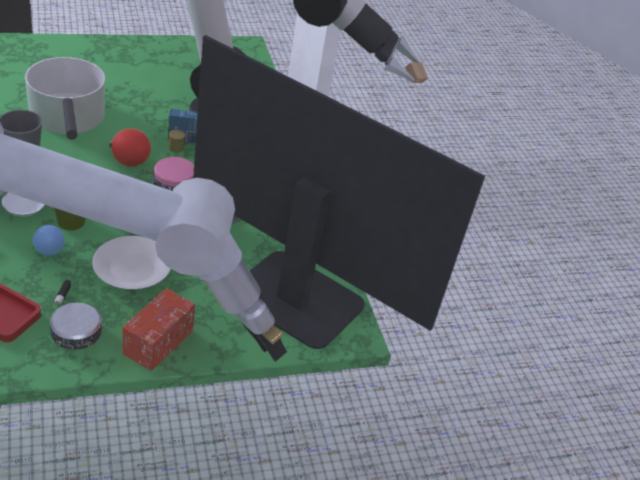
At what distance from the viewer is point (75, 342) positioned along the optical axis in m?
1.450

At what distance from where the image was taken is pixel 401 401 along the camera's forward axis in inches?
103.00

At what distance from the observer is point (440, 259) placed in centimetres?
137.7

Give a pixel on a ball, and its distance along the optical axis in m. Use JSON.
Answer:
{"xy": [48, 240], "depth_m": 1.588}

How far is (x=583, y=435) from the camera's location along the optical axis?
2624 mm

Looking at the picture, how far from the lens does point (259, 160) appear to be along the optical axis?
59.34 inches

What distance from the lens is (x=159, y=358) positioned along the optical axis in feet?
4.796

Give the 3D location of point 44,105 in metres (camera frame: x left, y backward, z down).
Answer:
(0.596, -1.870, -0.291)

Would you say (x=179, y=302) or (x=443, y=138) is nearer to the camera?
(x=179, y=302)

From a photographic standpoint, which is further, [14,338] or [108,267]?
[108,267]

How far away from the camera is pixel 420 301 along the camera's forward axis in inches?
57.00

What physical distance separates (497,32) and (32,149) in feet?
12.702

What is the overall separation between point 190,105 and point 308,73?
1.023 meters

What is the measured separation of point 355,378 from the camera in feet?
8.717

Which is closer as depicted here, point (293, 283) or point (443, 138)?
point (293, 283)

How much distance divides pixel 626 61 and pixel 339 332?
3.476m

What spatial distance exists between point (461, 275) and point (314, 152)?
5.794ft

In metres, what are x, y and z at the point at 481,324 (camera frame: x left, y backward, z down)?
(-0.545, -2.918, 0.285)

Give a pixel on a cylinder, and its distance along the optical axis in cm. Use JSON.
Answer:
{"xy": [176, 141], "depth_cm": 190.5}
